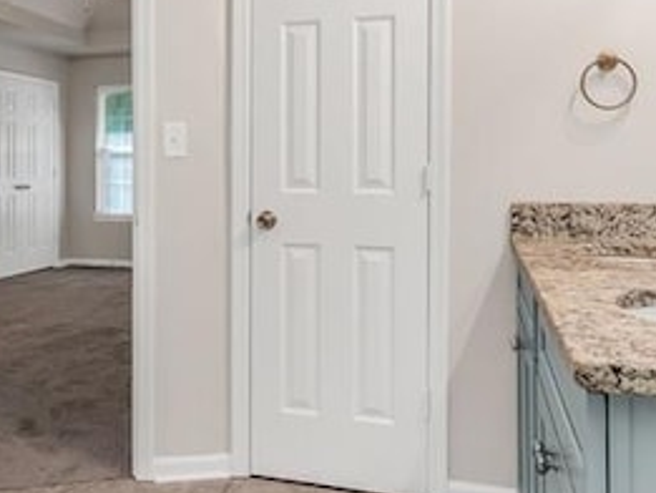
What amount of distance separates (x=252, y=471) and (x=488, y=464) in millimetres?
760

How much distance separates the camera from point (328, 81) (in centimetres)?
237

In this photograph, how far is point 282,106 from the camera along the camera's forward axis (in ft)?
7.89

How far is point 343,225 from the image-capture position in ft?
7.94

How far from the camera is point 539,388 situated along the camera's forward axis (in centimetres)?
162

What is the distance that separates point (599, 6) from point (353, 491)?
167 cm

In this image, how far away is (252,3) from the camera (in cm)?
238

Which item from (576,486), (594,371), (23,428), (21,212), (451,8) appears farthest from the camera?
(21,212)

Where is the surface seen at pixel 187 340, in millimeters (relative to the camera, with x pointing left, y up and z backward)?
(489, -314, -2488)

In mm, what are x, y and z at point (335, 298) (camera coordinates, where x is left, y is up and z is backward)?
(-8, -160, -2453)

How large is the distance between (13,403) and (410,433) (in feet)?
5.92

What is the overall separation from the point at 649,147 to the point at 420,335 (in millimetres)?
863

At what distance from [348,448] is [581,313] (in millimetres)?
1456

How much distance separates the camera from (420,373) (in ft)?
7.99

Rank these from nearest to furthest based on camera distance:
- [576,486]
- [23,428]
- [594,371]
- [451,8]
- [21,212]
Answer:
[594,371] → [576,486] → [451,8] → [23,428] → [21,212]

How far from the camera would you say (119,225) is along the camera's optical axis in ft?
25.2

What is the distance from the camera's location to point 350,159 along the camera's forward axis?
94.0 inches

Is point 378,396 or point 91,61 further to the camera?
point 91,61

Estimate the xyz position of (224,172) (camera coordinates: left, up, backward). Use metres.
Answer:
(0.36, 0.25, -2.44)

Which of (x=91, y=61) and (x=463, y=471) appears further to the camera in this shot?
(x=91, y=61)

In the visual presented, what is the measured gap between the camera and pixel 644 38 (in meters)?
2.24

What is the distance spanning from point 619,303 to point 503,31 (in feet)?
3.90

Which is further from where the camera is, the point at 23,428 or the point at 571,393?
the point at 23,428
